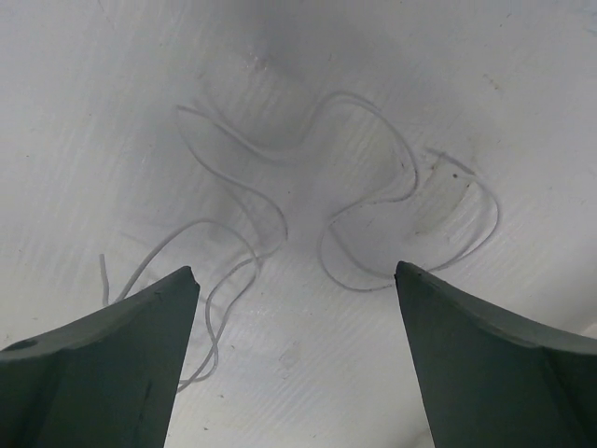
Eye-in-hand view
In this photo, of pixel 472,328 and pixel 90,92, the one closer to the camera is pixel 472,328.
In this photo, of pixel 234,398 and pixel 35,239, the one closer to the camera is pixel 35,239.
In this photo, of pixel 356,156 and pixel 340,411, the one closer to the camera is pixel 356,156.
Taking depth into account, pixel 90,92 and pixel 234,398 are 6.5 inches apart.
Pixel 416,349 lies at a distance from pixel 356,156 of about 3.0 inches.
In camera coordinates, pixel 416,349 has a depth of 5.0 inches.
